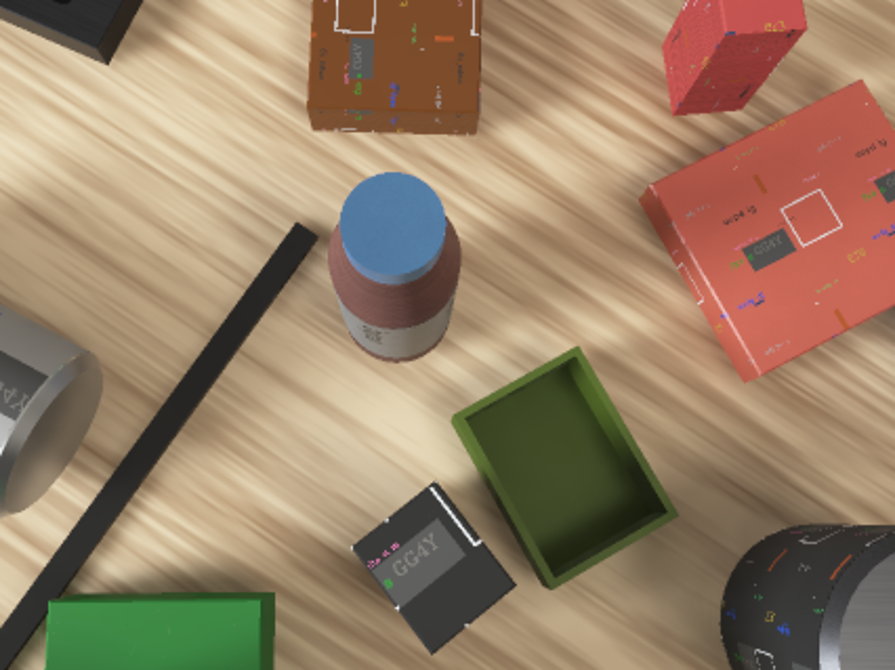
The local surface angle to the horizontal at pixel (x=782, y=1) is 0 degrees.
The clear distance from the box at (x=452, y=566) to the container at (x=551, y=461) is 1.3 centimetres.
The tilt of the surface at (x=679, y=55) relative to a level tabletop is 90 degrees.
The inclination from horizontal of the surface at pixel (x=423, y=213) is 0 degrees.
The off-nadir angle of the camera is 10 degrees.
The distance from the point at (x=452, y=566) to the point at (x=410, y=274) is 8.9 centimetres.
